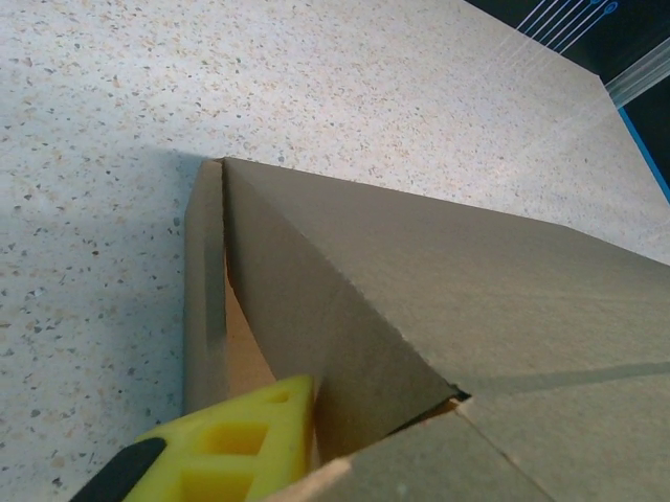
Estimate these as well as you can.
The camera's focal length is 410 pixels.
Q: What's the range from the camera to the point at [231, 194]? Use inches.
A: Depth: 6.4 in.
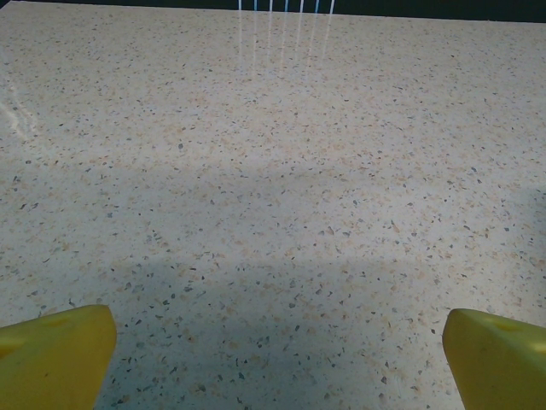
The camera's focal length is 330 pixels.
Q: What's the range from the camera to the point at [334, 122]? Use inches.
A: Depth: 10.4 in.
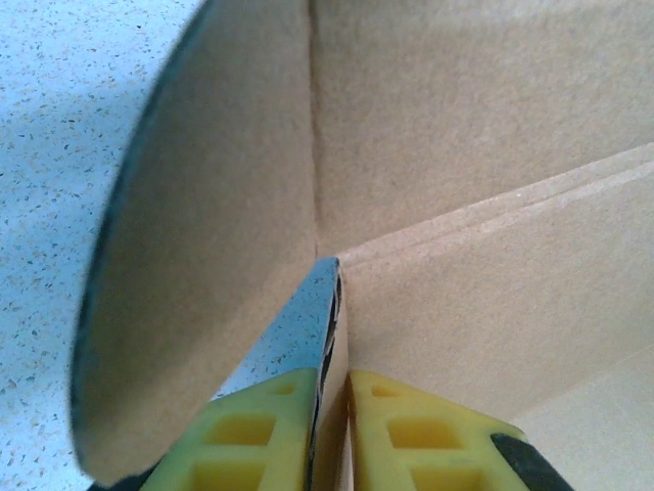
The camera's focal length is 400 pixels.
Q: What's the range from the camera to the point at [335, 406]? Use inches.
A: Depth: 3.2 in.
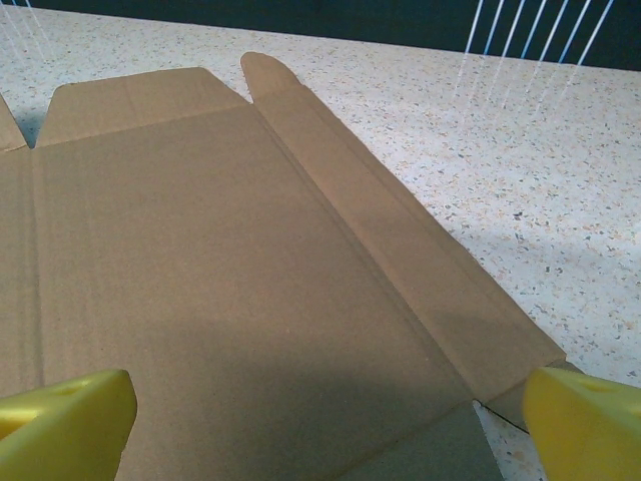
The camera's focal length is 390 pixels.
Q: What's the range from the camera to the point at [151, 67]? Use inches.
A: Depth: 14.3 in.
